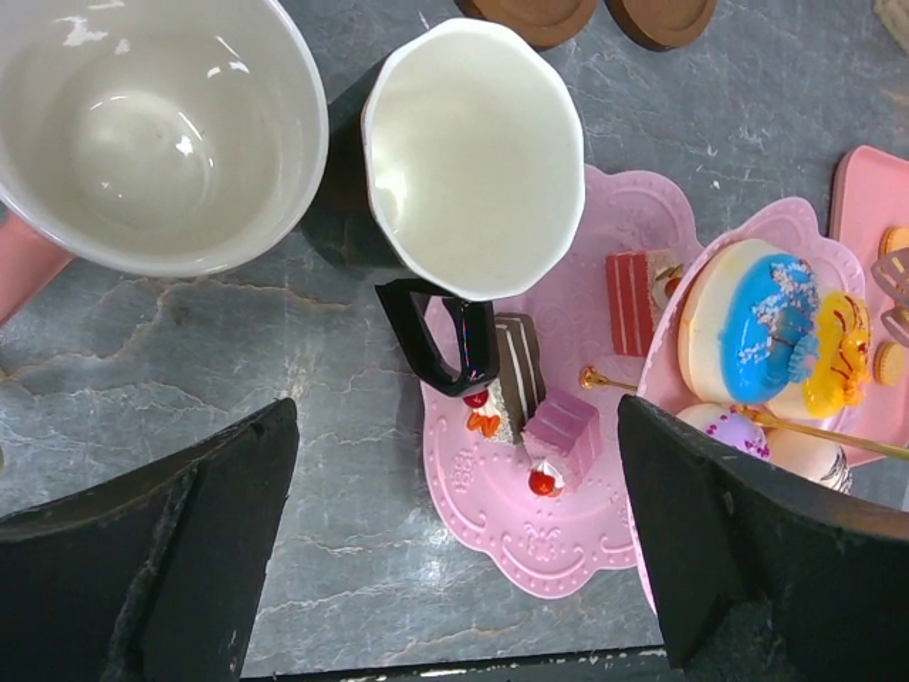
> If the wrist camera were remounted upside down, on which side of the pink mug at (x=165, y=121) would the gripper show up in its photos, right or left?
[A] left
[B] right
A
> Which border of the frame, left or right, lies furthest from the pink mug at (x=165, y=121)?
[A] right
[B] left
A
